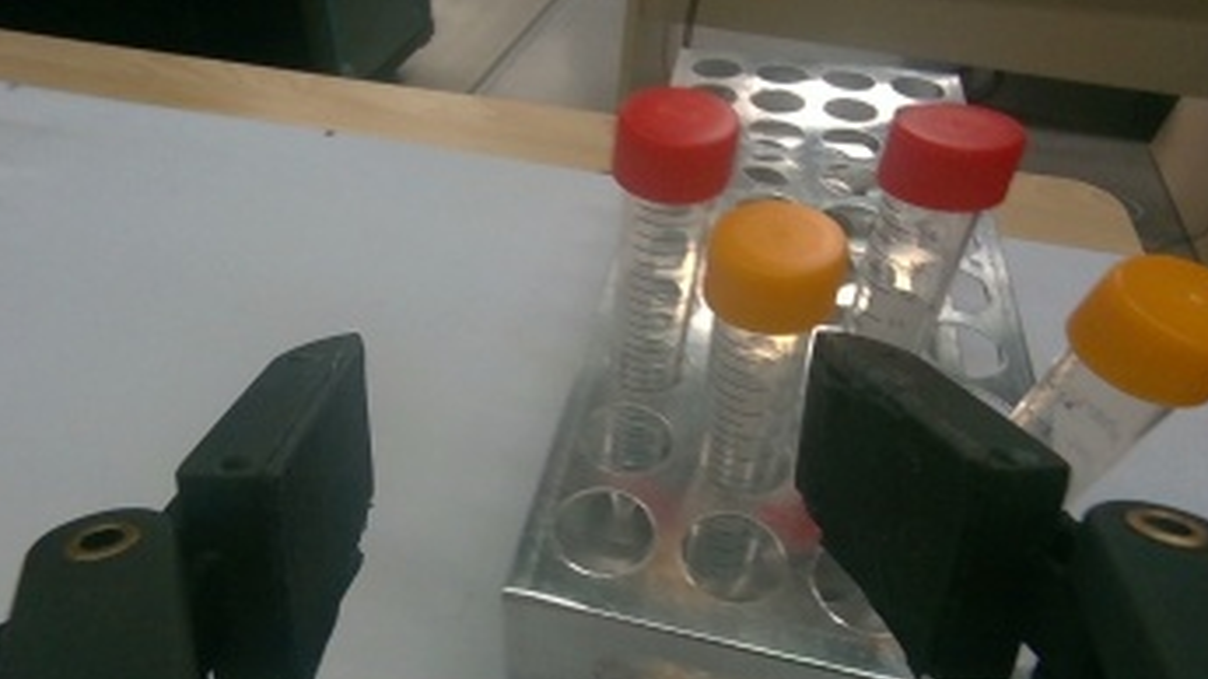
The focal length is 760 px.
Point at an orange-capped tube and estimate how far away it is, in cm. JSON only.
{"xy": [1167, 327], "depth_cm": 10.2}
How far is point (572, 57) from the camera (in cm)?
208.8
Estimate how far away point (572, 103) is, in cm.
189.2
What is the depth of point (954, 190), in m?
0.123
